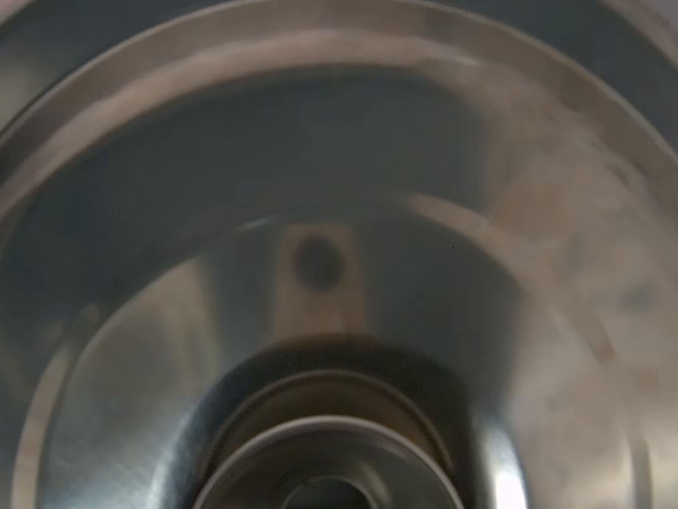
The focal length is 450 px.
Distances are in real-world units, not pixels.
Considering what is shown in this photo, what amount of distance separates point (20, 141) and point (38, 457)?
3.01 inches

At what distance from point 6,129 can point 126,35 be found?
0.035m

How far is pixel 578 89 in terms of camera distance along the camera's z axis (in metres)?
0.111

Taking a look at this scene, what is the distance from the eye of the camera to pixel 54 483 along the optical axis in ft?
0.376

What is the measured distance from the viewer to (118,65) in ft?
0.349

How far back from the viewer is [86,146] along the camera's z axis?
0.356 feet

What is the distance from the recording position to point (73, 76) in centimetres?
10.6

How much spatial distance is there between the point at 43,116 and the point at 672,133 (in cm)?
14.8

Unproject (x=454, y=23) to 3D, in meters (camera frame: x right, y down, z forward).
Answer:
(0.026, -0.048, 0.107)

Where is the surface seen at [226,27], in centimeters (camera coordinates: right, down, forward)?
(-2.6, -4.7, 10.7)

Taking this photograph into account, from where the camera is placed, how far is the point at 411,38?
0.108 meters

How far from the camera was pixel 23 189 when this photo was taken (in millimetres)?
108

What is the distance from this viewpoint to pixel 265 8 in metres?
0.106

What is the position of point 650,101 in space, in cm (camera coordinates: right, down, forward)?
(7.3, -3.3, 11.1)

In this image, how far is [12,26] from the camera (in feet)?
0.346
